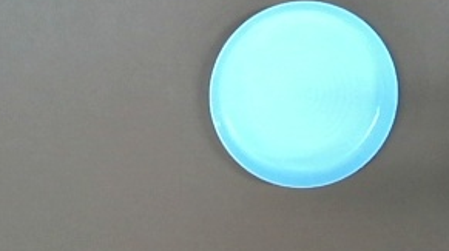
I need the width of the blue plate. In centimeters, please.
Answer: 18.5
